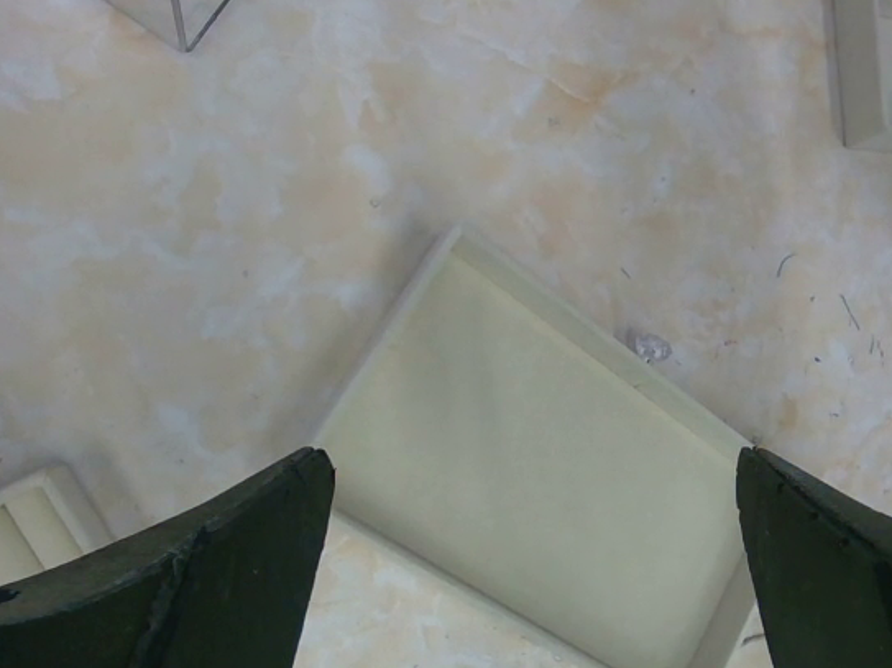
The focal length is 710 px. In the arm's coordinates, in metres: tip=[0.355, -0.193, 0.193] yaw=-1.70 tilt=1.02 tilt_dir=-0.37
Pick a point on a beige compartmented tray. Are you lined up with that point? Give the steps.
Beige compartmented tray: pixel (536, 465)
Going straight down, the gripper lands at: (386, 460)
Error right in the image ≈ 0.071 m
Error up in the image ≈ -0.003 m
Image right, in the arm's axes = (cos(yaw), sin(yaw)) = (cos(-1.70), sin(-1.70)) = (-0.129, -0.992)
Image up, in the arm's axes = (-sin(yaw), cos(yaw)) = (0.992, -0.129)
Move = error right × image right + error up × image up = 0.071 × (-0.129, -0.992) + (-0.003) × (0.992, -0.129) = (-0.012, -0.070) m
Goal = tip + move = (0.355, -0.193) + (-0.012, -0.070) = (0.343, -0.263) m
Length of the move = √((-0.012)² + (-0.070)²) = 0.071 m
Lined up (within 0.02 m)? 0.071 ≥ 0.02, so no
